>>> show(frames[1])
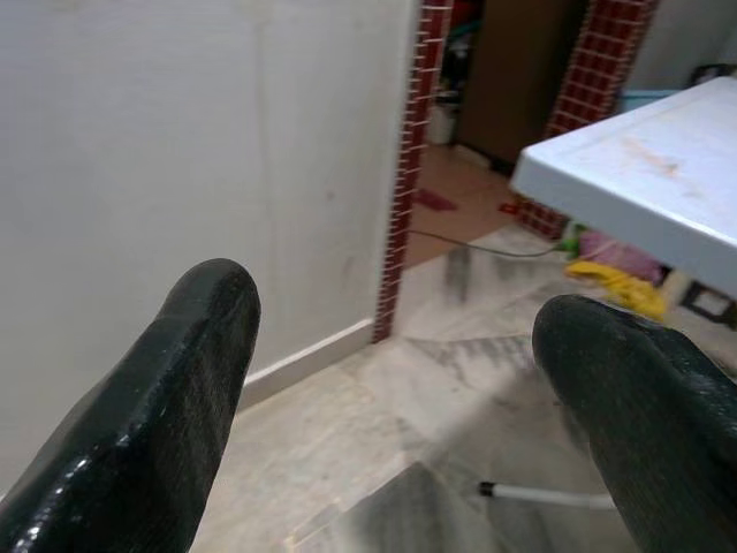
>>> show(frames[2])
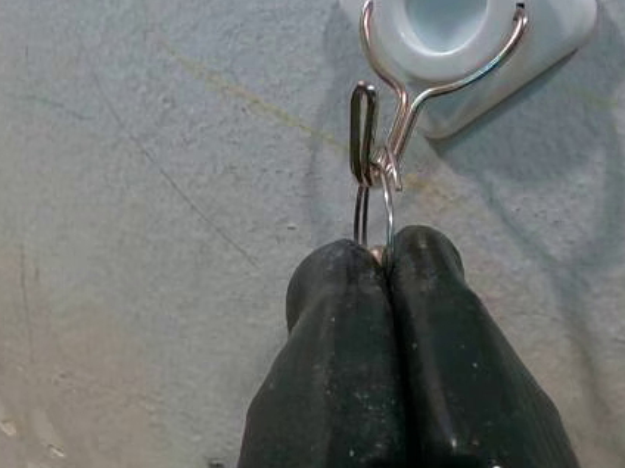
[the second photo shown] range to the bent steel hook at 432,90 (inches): 4.9
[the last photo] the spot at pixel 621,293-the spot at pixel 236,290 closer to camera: spot at pixel 621,293
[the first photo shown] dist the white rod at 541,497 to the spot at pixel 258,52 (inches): 36.1
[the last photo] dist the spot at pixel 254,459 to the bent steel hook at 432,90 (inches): 3.5
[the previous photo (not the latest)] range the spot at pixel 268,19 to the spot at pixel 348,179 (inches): 12.7
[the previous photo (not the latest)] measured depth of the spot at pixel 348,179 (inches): 35.9
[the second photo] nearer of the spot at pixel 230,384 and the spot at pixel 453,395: spot at pixel 453,395
